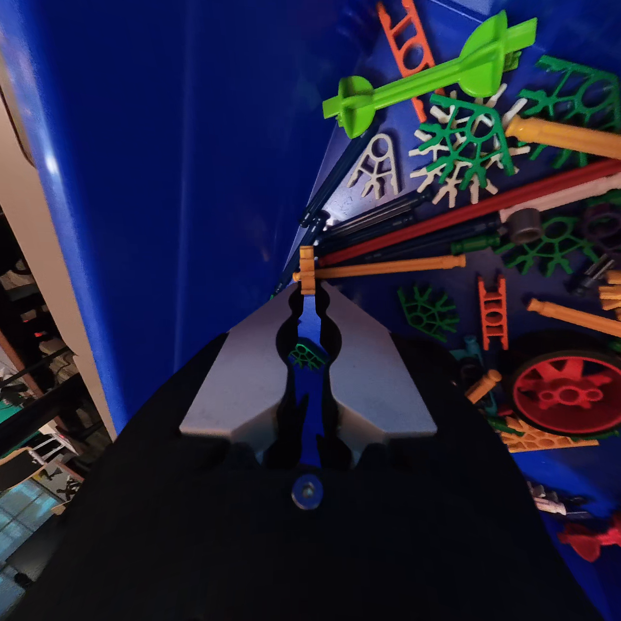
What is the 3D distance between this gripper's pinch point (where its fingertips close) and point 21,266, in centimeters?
234.3

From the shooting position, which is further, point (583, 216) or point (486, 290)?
point (486, 290)

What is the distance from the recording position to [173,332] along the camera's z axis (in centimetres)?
9.7

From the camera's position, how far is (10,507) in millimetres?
4333

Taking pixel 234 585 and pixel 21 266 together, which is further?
pixel 21 266

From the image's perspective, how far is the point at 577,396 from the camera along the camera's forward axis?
109 millimetres

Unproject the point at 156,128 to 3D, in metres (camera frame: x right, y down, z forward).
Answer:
(-0.030, -0.036, 0.051)

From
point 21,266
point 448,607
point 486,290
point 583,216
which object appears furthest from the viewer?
point 21,266

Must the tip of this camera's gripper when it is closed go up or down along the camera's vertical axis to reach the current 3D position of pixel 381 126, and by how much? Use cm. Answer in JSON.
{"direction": "up", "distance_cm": 5.8}

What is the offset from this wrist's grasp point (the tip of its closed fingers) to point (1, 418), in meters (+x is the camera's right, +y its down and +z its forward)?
(-2.069, 0.738, 1.593)

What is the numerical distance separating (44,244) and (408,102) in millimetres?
338

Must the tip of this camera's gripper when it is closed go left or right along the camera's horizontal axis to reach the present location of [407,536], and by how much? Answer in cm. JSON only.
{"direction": "right", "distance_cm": 1.6}

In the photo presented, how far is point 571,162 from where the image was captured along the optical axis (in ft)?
0.289

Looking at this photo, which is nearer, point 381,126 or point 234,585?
point 234,585

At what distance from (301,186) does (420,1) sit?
67 millimetres

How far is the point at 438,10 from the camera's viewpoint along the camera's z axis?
0.083 meters

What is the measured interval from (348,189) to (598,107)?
3.14 inches

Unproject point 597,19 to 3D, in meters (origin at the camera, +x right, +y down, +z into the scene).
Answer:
(0.074, -0.075, 0.068)

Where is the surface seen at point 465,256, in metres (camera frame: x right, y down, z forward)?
(0.069, -0.024, 0.116)

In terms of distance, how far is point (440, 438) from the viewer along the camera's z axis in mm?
62

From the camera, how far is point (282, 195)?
0.347 ft

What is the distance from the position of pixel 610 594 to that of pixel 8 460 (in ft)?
9.899

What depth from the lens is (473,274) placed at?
119mm

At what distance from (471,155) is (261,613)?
13.2 cm

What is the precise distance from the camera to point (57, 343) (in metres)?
2.230

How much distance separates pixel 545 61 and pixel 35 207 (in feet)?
1.142

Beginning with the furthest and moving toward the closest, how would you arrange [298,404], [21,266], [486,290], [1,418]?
[1,418] > [21,266] > [298,404] > [486,290]
